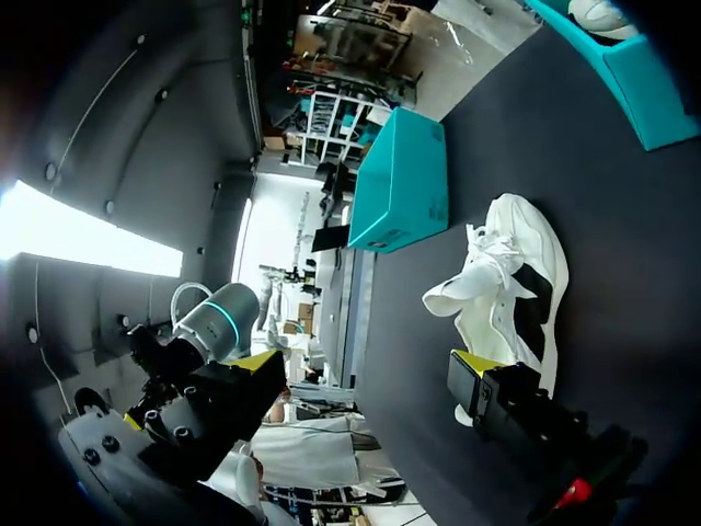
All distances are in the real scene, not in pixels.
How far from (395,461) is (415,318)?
432mm

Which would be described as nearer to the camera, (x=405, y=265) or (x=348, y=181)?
(x=405, y=265)

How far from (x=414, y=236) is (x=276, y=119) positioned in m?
3.530

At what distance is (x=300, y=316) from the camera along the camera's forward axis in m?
4.105

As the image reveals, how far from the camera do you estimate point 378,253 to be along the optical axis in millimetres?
894

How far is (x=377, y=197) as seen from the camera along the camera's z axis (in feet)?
2.677

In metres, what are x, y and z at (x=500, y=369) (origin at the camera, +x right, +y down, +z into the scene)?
(0.054, 0.041, 0.076)

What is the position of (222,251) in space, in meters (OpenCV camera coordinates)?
(-2.999, -0.379, 4.093)

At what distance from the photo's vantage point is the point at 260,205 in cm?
436.6

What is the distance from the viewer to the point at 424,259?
55.1 centimetres

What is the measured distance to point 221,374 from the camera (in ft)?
0.225

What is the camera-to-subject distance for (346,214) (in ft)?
5.576

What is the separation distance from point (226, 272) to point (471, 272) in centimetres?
491.3

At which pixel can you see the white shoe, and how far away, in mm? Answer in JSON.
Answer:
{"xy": [509, 279], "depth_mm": 203}

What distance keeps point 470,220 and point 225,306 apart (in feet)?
1.552

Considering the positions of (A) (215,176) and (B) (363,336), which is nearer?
(B) (363,336)

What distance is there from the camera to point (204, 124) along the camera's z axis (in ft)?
8.771

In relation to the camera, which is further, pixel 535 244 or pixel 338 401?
pixel 338 401
